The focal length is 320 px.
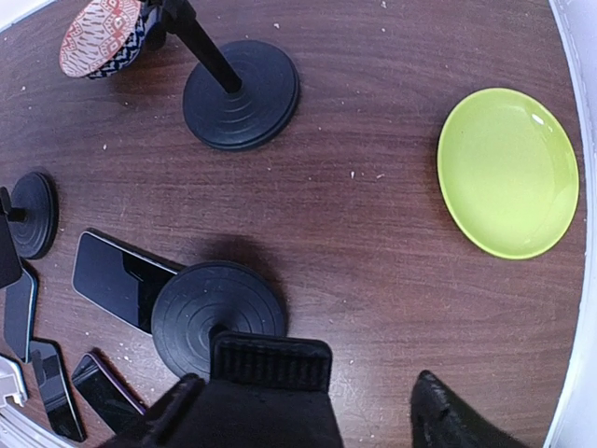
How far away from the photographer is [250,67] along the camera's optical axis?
25.8 cm

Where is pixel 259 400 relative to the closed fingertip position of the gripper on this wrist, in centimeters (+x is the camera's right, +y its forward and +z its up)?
(-1.4, -1.5, 0.5)

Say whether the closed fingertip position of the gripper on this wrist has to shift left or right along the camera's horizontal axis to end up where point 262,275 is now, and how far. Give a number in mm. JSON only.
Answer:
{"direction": "left", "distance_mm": 36}

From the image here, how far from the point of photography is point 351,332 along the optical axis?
0.845ft

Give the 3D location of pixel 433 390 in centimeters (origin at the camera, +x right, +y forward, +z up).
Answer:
(3.7, 7.6, -4.8)

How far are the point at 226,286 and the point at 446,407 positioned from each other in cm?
20.3

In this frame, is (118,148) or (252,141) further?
(118,148)

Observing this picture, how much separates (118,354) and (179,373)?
0.108 meters

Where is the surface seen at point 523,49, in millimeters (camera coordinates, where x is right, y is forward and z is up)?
(235, 246, 183)

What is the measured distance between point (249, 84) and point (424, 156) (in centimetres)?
16.5

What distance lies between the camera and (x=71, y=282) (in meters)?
0.296

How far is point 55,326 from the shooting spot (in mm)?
299

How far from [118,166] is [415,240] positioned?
0.991 feet

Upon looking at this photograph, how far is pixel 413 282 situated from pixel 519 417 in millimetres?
202

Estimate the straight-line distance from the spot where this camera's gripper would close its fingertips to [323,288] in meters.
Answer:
0.171

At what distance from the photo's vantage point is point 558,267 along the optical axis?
9.26 inches

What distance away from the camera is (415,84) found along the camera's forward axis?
0.259 meters

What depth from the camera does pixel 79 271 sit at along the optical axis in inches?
11.32

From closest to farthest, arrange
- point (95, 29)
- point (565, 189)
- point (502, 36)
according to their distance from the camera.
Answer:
point (565, 189) → point (502, 36) → point (95, 29)

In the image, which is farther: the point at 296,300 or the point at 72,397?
the point at 72,397

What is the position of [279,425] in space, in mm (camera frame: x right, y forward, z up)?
(-6, 65, -49)

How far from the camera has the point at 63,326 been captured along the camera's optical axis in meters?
0.297

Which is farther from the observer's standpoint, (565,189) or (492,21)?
(492,21)

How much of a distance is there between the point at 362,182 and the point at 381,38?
0.146 meters

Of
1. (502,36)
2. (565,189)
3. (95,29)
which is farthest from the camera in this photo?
(95,29)

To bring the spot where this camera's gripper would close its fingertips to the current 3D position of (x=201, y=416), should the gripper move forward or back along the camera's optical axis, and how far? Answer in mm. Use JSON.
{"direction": "back", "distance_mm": 27}

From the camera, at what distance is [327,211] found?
0.264 meters
